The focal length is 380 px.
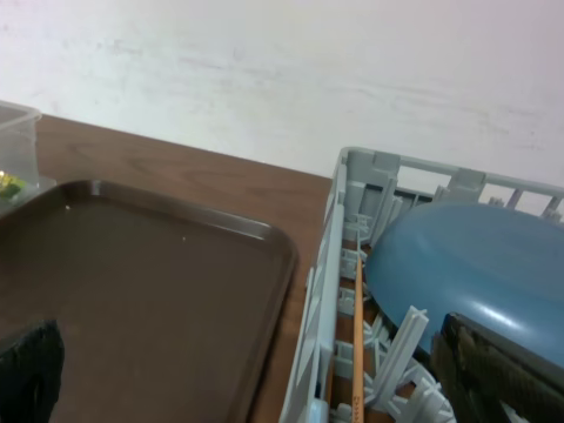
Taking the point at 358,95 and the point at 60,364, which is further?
the point at 358,95

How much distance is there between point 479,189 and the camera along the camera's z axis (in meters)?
0.449

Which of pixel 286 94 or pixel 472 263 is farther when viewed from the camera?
pixel 286 94

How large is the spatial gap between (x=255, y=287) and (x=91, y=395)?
0.169 metres

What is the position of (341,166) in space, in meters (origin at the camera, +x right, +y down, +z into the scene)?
(0.060, -0.047, 0.402)

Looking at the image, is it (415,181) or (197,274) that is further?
(415,181)

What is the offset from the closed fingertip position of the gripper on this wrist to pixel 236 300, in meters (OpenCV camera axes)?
(-0.032, 0.047, 0.253)

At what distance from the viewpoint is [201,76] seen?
595 mm

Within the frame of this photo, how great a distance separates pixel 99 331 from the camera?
0.942 feet

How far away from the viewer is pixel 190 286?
35.2 centimetres

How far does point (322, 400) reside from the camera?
0.542ft

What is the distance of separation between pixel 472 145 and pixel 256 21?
0.356 m

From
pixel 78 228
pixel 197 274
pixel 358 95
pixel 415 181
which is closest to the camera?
pixel 197 274

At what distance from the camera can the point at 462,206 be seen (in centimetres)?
35.3

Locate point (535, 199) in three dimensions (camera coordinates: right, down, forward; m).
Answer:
(0.298, -0.015, 0.483)

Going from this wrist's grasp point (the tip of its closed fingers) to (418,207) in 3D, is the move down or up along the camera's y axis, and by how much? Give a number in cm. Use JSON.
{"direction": "up", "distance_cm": 3.8}

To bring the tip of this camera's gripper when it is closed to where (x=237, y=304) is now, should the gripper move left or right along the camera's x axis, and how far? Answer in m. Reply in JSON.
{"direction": "left", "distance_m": 0.030}

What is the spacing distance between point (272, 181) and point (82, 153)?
294mm

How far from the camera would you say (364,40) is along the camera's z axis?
53.6 centimetres

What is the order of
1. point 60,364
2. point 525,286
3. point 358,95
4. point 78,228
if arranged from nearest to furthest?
point 60,364
point 525,286
point 78,228
point 358,95

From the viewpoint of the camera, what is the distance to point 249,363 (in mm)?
290

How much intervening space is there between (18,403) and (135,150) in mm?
573

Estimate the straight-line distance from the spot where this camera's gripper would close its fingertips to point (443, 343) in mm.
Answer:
50

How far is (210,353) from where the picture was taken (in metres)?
0.292

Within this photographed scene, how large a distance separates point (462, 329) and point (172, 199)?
1.349 ft

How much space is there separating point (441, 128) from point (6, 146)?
0.552 m

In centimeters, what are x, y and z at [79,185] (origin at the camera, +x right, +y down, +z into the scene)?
(-25.4, -3.3, 45.3)
